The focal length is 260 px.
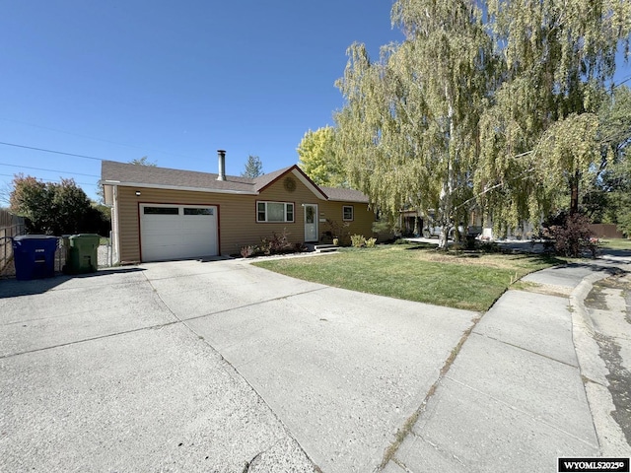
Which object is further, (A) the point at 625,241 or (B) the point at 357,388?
(A) the point at 625,241

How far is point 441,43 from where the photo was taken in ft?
29.6

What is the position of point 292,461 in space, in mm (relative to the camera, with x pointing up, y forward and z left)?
(-1390, 1617, 143)

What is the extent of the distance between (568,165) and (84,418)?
10.5 metres

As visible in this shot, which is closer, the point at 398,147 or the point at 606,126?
the point at 398,147

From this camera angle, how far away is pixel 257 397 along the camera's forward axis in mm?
2227

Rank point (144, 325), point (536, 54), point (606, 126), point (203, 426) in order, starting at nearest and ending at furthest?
point (203, 426)
point (144, 325)
point (536, 54)
point (606, 126)

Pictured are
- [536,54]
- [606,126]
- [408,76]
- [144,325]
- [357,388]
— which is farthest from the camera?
[606,126]

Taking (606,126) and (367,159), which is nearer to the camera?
(367,159)

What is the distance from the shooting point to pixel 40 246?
6480mm

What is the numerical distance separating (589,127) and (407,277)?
20.0 ft

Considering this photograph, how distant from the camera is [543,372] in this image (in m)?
2.61

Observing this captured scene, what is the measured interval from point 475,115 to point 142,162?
41.3 meters

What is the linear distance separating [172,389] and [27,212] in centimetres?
2427

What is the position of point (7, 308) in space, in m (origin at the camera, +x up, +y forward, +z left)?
(-1.22, 4.40, 5.17)

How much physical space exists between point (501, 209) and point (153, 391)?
10.7 metres

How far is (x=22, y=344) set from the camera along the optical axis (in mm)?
3166

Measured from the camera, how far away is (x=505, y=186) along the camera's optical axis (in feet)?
29.3

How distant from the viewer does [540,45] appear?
8.31 m

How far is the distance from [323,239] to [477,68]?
1004cm

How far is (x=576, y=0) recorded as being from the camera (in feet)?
24.5

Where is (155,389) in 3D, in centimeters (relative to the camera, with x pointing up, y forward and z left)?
(-136, 233, 143)

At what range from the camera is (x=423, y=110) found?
10.0 metres
